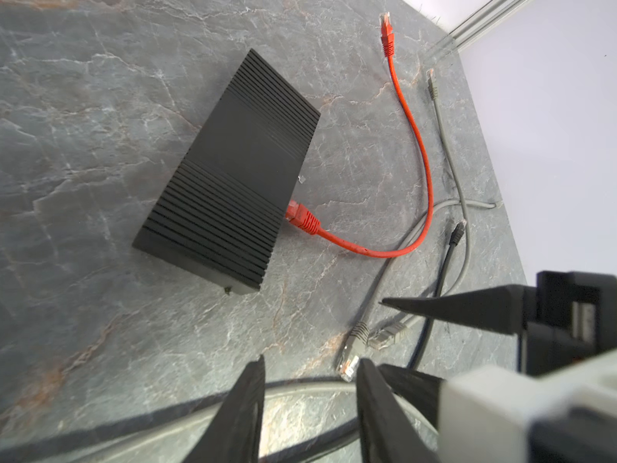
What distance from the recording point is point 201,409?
0.465 ft

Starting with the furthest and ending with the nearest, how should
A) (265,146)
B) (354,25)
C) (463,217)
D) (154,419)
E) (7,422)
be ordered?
(463,217) > (354,25) > (265,146) > (154,419) > (7,422)

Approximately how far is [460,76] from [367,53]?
32.2cm

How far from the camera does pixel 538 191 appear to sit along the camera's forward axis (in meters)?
0.533

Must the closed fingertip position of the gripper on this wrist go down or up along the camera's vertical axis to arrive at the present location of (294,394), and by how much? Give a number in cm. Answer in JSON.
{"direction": "down", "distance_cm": 5.1}

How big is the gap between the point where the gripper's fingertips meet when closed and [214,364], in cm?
7.9

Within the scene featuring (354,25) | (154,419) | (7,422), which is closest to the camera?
(7,422)

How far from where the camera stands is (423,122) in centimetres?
38.2

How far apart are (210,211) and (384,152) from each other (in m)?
0.226

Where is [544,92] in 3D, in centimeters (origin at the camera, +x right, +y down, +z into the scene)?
(47.0, -26.0, 52.0)

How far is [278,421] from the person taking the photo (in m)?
0.166

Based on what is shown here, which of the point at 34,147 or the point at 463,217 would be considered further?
the point at 463,217

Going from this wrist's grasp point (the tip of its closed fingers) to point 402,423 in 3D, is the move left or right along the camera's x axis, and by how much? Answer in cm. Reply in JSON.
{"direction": "right", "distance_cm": 2.5}

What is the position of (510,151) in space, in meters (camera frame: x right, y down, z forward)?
(0.434, -0.161, 0.563)

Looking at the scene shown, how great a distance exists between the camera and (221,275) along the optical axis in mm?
140

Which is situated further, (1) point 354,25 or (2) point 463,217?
(2) point 463,217

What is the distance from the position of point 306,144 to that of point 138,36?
12.1cm

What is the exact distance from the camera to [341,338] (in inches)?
8.26

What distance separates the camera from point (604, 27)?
1.491ft

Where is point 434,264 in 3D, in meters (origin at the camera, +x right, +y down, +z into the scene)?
(0.154, 0.037, 0.321)

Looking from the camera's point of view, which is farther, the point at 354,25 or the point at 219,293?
the point at 354,25

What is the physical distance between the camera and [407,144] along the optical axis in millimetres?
339

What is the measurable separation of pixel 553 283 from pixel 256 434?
5.54 inches

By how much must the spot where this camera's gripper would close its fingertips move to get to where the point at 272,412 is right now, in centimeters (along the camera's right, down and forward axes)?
(-2.1, 5.7, 7.0)

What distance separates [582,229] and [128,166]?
72.3cm

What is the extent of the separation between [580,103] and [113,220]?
2.425 ft

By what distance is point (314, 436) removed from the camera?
180 mm
